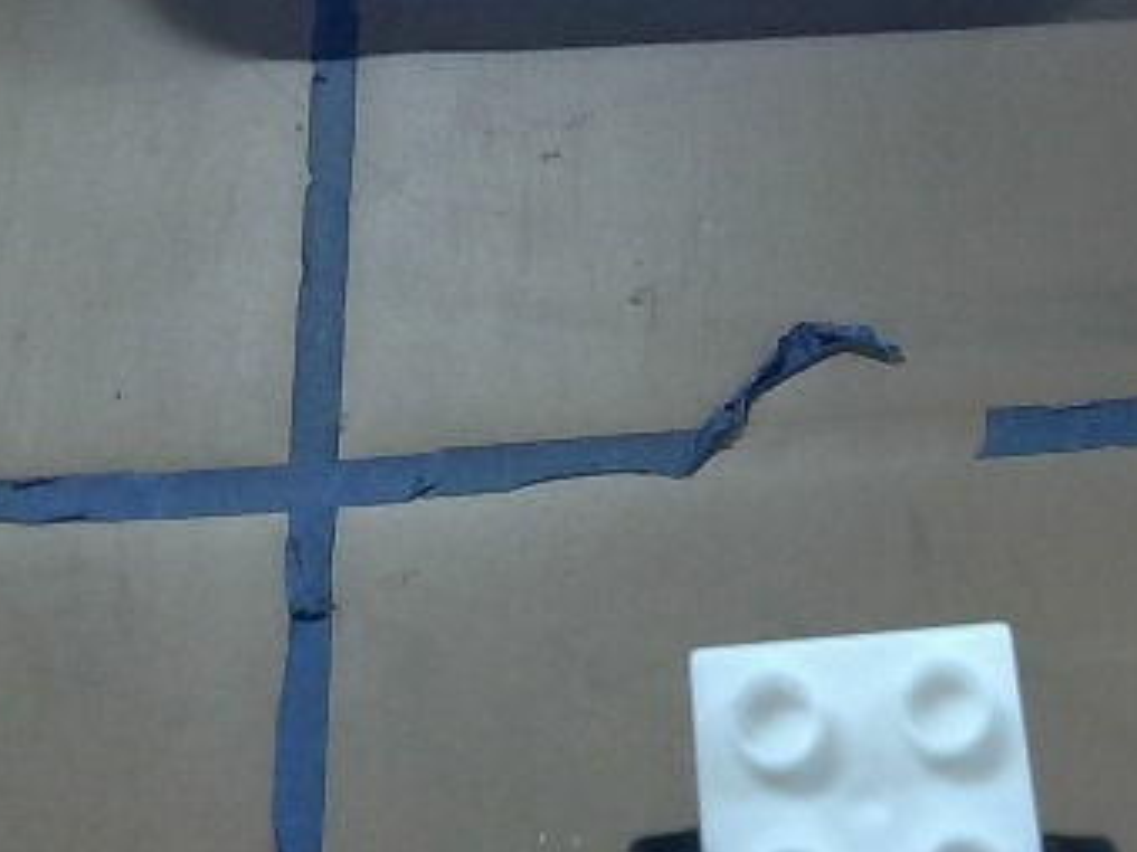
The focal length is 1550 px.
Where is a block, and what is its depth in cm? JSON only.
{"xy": [867, 789], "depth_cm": 14.4}
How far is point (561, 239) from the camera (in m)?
0.329
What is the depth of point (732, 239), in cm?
32.6
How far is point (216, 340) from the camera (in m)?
0.327
